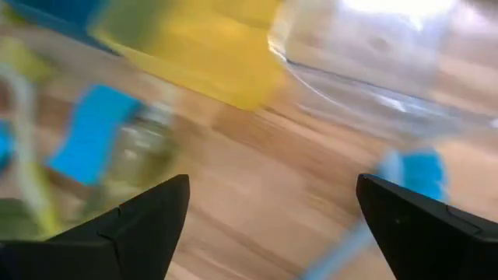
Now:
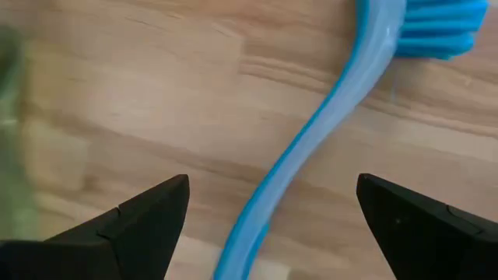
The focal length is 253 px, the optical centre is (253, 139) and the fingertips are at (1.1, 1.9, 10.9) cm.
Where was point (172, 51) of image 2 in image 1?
[263, 177]
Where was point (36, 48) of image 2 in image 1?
[184, 155]
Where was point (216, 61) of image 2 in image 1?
[287, 190]
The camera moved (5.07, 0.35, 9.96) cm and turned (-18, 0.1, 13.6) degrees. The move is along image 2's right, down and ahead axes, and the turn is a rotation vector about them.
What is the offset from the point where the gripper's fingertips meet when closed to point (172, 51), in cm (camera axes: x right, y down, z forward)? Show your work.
Match in image 1: (263, 177)
Lens distortion: small
With the camera's turn undone = (263, 177) rotated by (18, -0.1, -13.6) degrees = (262, 94)
Shift in x = 262 - 172 = 90 px
Pixels from centre = 262 - 253 = 9 px
Depth = (focal length · move right - pixels from centre · move ahead) / shift = (253 · 5.07 - 9 · 9.96) / 90 = (1282.71 - 89.64) / 90 = 1193.07 / 90 = 13.3 cm
Right of the camera = (x - centre x) · depth / focal length = (172 - 253) · 13.3 / 253 = -4.3 cm
Down from the camera = (y - centre y) · depth / focal length = (51 - 139) · 13.3 / 253 = -4.6 cm
Offset = (right, down, depth) - fingertips = (-4.3, -4.6, 13.3) - (1.1, 1.9, 10.9) = (-5.4, -6.5, 2.4) cm
Would the fingertips close on that exact spot? no
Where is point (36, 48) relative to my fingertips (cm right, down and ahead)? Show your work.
Match in image 1: (184, 155)
Lens distortion: small
With the camera's turn undone = (184, 155) rotated by (18, -0.1, -13.6) degrees = (178, 91)
Shift in x = 178 - 36 = 142 px
Pixels from centre = 178 - 253 = -75 px
Depth = (focal length · move right - pixels from centre · move ahead) / shift = (253 · 5.07 - (-75) · 9.96) / 142 = (1282.71 - (-747)) / 142 = 2029.71 / 142 = 14.3 cm
Right of the camera = (x - centre x) · depth / focal length = (36 - 253) · 14.3 / 253 = -12.3 cm
Down from the camera = (y - centre y) · depth / focal length = (48 - 139) · 14.3 / 253 = -5.1 cm
Offset = (right, down, depth) - fingertips = (-12.3, -5.1, 14.3) - (1.1, 1.9, 10.9) = (-13.4, -7.0, 3.4) cm
Would the fingertips close on that exact spot? no
